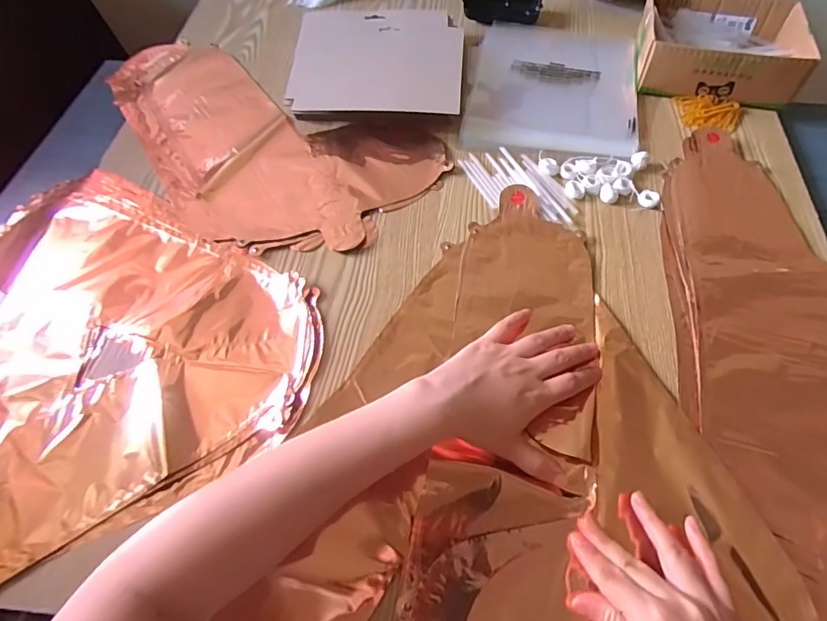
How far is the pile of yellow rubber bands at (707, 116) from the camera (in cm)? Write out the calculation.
Endpoints: (673, 105), (741, 108)
Real size ~ 8.2 cm
Size in the image = sqrt((741 - 673)**2 + (108 - 105)**2) = 68 px
Focal length ~ 470 px
Distance = focal length * real size / size in the image = 470 * 8.2 / 68 = 56.7 cm
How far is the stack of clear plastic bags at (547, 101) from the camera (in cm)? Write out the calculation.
Endpoints: (465, 101), (637, 100)
Real size ~ 22.1 cm
Size in the image = sqrt((637 - 465)**2 + (101 - 100)**2) = 172 px
Distance = focal length * real size / size in the image = 470 * 22.1 / 172 = 60.4 cm
